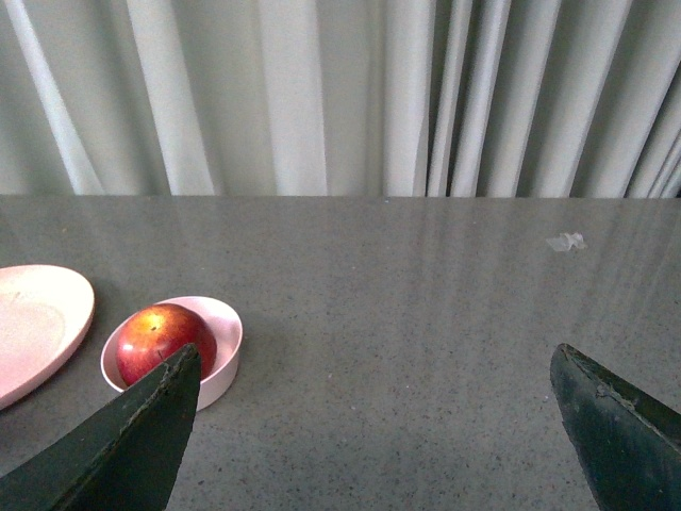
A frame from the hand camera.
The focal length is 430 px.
How far ahead, along the approach direction, is the apple from the gripper fingers?
=> 18.6cm
If we only count the gripper's forward direction, how far is the bowl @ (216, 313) from the fingertips?
=> 25.7cm
On which side, left or right, of the fingers is the bowl?
=> left
The gripper needs to line up with the apple; what side-to-side move does that take?
=> 15.5cm left
